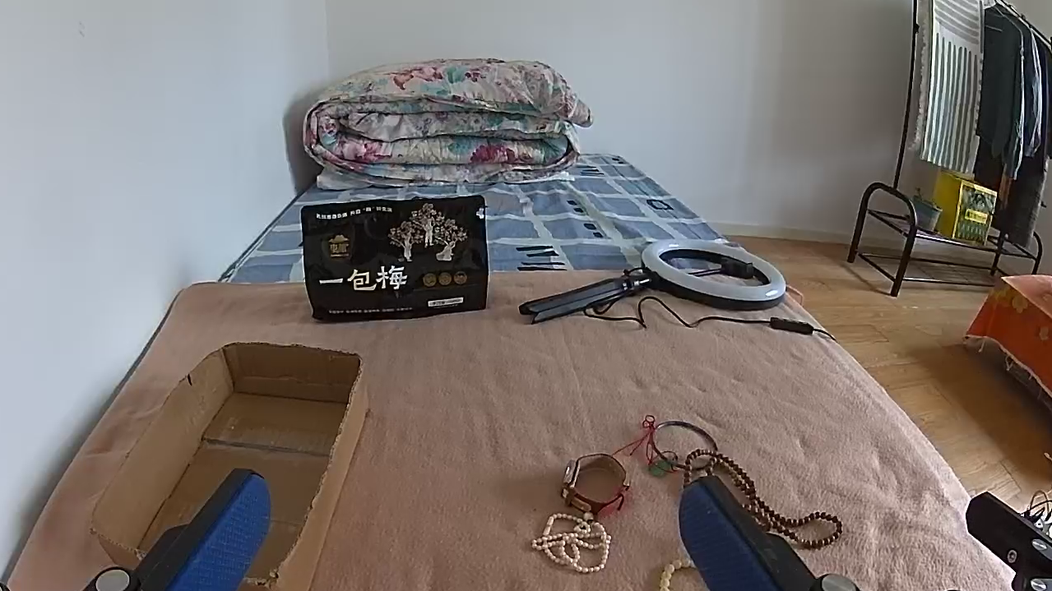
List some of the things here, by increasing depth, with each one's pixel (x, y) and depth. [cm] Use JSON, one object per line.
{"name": "white pearl necklace", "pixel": [564, 548], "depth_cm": 35.4}
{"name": "brown wristwatch", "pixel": [593, 483], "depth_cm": 41.3}
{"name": "black snack bag", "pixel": [370, 259], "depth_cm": 62.6}
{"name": "white ring light", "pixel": [772, 291], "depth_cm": 68.3}
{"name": "folded floral quilt", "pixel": [470, 121], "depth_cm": 121.3}

